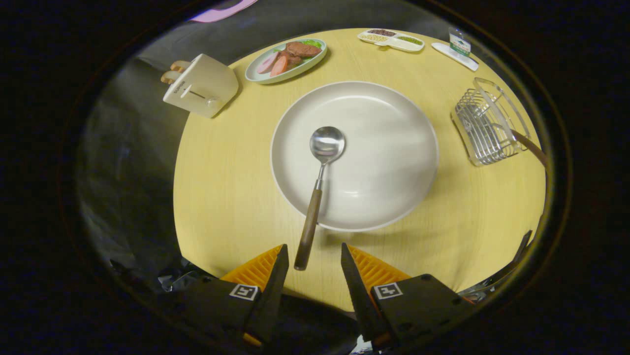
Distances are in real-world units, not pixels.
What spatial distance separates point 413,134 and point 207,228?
1.365 ft

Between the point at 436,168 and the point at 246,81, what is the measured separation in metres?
0.47

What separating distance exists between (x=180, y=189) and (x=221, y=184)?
0.697ft

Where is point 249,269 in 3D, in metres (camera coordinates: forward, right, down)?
(0.094, -0.050, 0.071)

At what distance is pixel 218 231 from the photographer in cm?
26.3

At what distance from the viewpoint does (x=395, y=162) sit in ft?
0.60

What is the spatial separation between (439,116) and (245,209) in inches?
14.08

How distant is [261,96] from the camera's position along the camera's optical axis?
11.09 inches

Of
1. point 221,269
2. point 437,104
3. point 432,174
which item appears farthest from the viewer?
point 221,269

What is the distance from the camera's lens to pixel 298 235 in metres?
0.21

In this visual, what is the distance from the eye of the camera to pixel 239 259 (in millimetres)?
238

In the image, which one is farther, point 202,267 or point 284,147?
point 202,267

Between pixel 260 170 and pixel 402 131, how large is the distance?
0.733ft

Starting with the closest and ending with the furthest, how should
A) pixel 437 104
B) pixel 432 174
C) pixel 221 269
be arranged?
pixel 432 174
pixel 437 104
pixel 221 269

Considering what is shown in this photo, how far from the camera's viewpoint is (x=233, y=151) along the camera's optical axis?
28.0 cm

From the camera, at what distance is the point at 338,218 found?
0.621 ft

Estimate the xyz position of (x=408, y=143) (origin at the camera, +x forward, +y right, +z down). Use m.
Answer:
(0.178, 0.116, -0.060)

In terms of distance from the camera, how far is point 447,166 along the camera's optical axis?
0.540 ft

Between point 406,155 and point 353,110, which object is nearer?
point 406,155

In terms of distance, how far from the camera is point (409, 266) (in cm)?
15.9

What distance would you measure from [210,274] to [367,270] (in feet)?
1.21

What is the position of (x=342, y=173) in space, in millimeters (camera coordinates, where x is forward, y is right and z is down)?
(206, 32, -15)

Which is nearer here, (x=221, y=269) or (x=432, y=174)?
(x=432, y=174)
